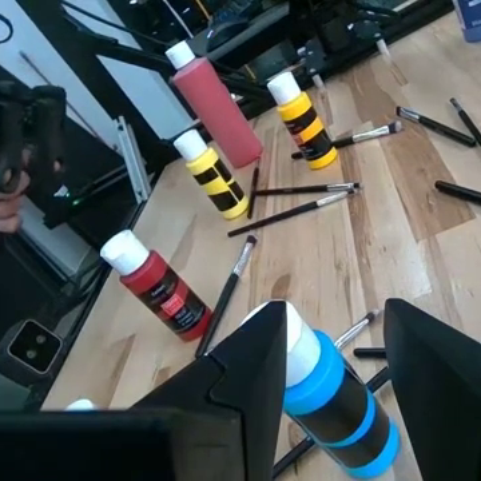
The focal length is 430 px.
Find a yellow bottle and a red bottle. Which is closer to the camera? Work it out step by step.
Yellow bottle: pixel (297, 111), depth ≈ 42.9 cm
Red bottle: pixel (199, 84), depth ≈ 51.4 cm
Depths: 42.9 < 51.4
Closer: yellow bottle
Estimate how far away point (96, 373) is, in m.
0.389
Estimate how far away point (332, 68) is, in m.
0.669
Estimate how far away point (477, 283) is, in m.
0.257
